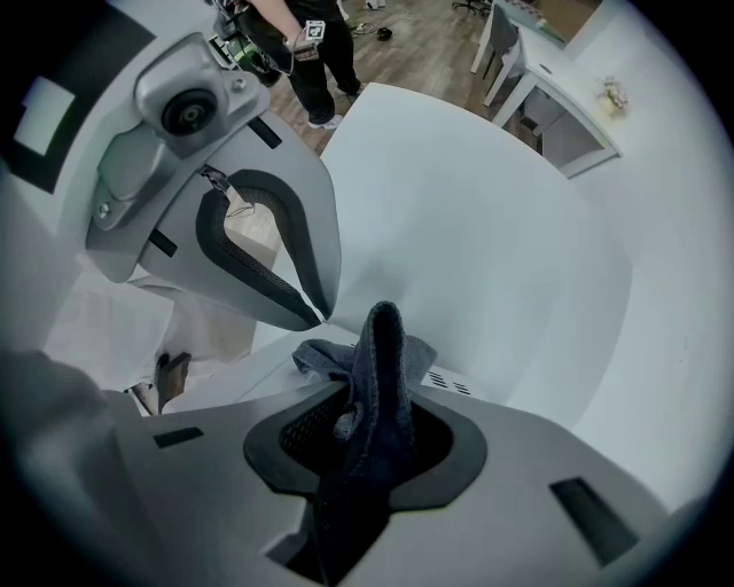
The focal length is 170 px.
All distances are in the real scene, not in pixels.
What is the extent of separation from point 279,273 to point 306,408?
11.12 inches

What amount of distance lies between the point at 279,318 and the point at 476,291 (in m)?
0.30

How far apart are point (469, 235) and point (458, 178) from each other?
0.355 feet

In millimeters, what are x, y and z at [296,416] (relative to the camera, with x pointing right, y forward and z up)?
(-31, 61, -51)

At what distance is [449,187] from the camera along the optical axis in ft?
0.85

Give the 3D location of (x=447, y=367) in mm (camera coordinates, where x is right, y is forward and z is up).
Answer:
(144, 289, -132)

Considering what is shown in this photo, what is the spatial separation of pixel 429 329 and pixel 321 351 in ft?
0.70

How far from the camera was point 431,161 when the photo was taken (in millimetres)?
255

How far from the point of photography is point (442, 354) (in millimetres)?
287

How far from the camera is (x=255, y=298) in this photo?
0.252ft

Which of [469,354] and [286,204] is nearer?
[286,204]

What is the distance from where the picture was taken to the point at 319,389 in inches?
3.52

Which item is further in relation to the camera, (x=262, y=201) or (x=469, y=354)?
(x=469, y=354)

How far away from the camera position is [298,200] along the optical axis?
7.1 centimetres

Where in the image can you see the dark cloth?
(377, 390)

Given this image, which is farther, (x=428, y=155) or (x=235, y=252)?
(x=428, y=155)

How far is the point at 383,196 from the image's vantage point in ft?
0.88

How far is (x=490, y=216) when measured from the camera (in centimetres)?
25.7
